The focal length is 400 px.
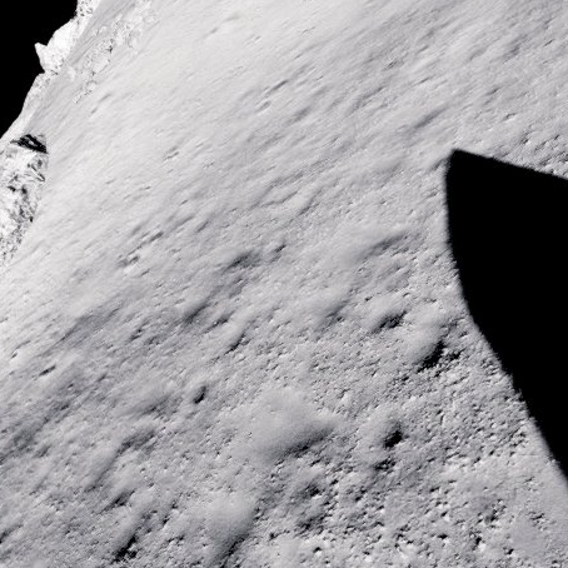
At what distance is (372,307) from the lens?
23.0 ft

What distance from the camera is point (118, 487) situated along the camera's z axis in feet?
24.4

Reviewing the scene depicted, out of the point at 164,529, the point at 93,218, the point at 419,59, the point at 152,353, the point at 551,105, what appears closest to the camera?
the point at 164,529

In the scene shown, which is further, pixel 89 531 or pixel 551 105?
pixel 551 105

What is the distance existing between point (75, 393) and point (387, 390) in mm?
8997

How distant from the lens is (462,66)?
35.2 feet

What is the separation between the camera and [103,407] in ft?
31.6

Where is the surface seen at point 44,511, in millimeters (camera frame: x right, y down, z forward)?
(-5181, 4938, 8287)

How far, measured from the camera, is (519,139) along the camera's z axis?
784cm

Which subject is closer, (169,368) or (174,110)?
(169,368)

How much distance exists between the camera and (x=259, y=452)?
20.1 feet

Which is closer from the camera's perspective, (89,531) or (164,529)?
(164,529)

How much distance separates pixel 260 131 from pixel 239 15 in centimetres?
1054

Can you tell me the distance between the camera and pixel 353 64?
14.3m

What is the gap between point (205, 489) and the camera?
616 cm

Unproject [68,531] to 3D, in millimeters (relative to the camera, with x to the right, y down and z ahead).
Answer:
(-4198, 4828, 7400)

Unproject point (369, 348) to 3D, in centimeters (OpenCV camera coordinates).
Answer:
(140, 107, 639)

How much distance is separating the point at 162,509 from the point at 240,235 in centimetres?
720

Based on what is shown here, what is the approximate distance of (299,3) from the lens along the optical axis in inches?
766

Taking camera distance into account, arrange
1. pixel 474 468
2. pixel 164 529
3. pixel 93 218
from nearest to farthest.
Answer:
pixel 474 468
pixel 164 529
pixel 93 218

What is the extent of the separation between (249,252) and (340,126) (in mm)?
4848

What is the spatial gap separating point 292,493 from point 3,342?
16829 mm

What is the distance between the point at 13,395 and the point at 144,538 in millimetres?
9883
